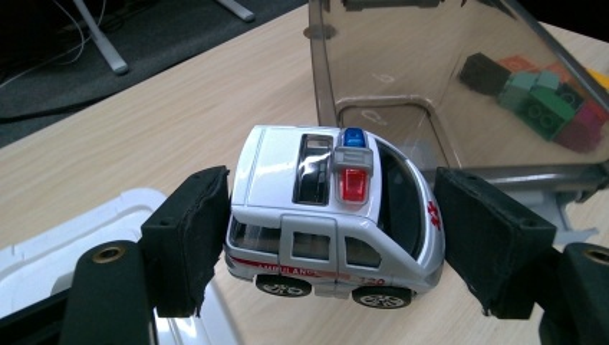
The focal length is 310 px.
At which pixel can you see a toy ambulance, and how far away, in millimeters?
(333, 216), 76 millimeters

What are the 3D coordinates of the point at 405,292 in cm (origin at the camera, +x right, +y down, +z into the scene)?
(2.8, 3.3, 8.5)

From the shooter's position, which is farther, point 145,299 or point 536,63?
point 536,63

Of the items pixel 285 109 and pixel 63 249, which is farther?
pixel 285 109

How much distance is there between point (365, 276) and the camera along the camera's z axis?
8.2cm

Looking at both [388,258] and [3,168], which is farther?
[3,168]

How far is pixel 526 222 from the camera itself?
68mm

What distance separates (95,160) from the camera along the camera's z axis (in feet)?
1.106

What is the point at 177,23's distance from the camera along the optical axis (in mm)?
1836

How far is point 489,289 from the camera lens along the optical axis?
7.4 cm

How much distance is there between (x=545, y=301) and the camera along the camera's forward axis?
6.7 centimetres

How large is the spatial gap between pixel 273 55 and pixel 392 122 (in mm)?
206

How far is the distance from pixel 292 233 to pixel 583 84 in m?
0.206

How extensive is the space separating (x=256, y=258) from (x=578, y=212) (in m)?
0.320

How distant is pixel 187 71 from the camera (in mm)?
433

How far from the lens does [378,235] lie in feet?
0.248

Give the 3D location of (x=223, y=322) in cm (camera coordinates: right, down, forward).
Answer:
(-5.9, 10.9, 22.6)

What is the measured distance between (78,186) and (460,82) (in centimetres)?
40.5
